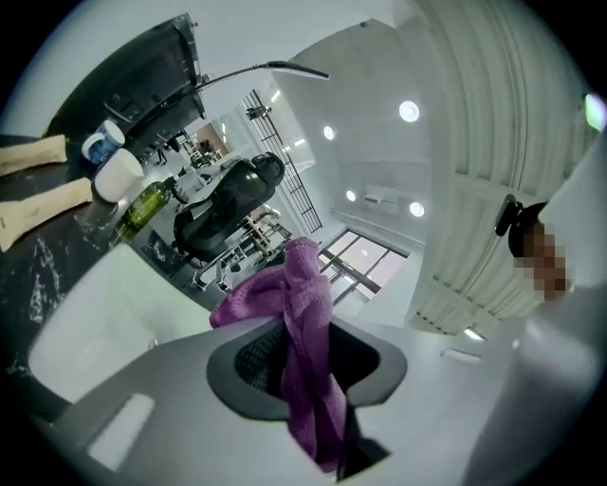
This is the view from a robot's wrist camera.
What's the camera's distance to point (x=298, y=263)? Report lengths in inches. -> 3.9 in
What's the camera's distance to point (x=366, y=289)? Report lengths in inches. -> 175.8 in
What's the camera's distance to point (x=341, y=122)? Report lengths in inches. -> 151.0 in
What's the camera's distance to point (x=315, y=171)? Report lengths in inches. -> 233.7 in
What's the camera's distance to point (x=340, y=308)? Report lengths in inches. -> 174.4 in
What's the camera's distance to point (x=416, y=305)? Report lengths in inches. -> 100.2 in
